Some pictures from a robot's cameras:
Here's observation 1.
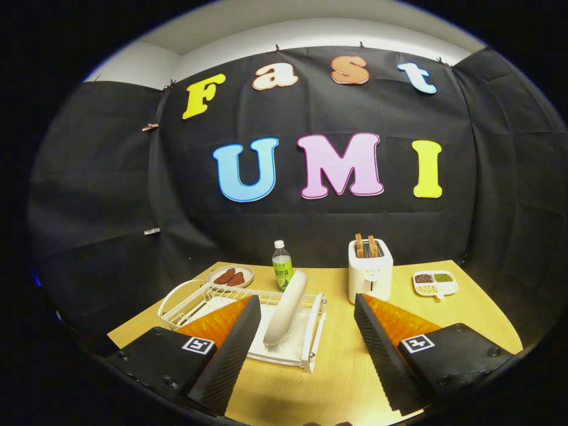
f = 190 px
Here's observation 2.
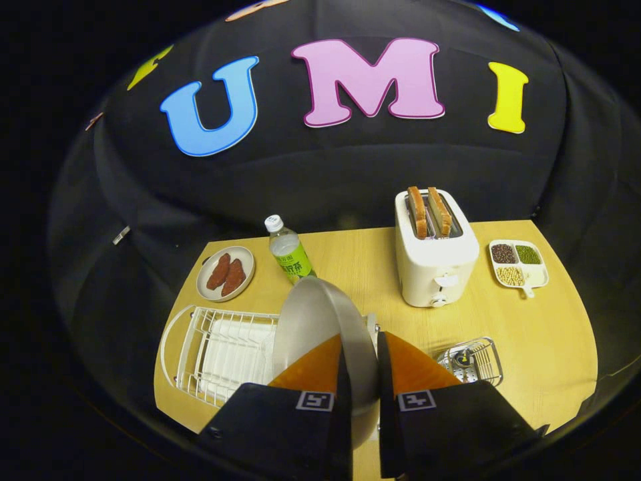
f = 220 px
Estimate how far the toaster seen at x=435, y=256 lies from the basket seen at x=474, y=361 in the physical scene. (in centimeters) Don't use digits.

twenty-two centimetres

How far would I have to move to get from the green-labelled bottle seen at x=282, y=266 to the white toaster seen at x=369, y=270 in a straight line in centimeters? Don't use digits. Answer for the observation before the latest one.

twenty-six centimetres

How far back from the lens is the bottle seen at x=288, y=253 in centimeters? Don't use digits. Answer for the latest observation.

thirty-nine centimetres

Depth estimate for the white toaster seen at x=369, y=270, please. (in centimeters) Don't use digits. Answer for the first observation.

forty-four centimetres

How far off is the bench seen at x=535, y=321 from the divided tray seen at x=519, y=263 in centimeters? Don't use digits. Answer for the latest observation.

seventeen centimetres

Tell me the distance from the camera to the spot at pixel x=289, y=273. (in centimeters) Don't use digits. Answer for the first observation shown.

fifty-eight centimetres

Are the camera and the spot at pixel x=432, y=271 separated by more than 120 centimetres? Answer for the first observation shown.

no

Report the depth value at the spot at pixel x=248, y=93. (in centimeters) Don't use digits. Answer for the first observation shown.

seventy-three centimetres

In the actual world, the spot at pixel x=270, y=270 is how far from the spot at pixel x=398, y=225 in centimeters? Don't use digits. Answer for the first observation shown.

sixty centimetres

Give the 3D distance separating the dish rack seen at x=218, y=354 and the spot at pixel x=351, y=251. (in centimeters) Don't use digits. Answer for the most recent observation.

forty-five centimetres

